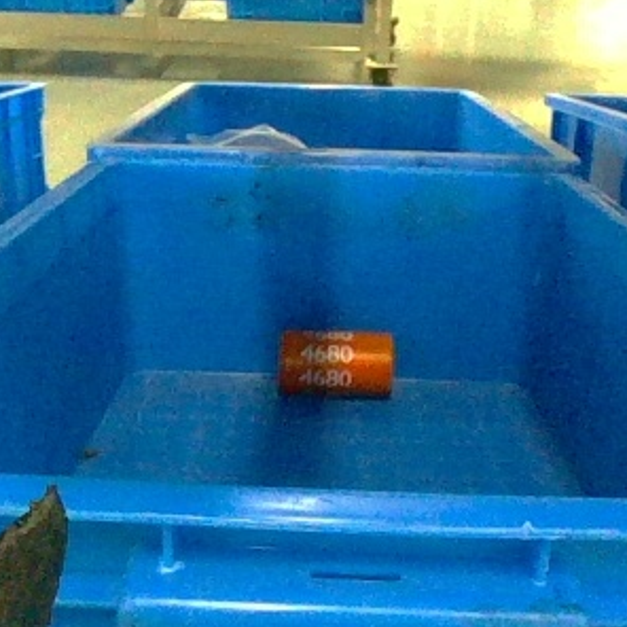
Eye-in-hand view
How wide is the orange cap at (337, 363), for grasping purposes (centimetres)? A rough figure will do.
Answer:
4 centimetres or so.
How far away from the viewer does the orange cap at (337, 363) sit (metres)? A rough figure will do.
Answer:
Close to 0.57 metres.
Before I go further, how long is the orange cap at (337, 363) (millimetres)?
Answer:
close to 76 millimetres
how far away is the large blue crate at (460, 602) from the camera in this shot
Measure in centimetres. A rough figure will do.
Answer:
The large blue crate at (460, 602) sits about 18 centimetres away.
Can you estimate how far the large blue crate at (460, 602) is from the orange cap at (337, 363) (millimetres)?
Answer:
roughly 392 millimetres
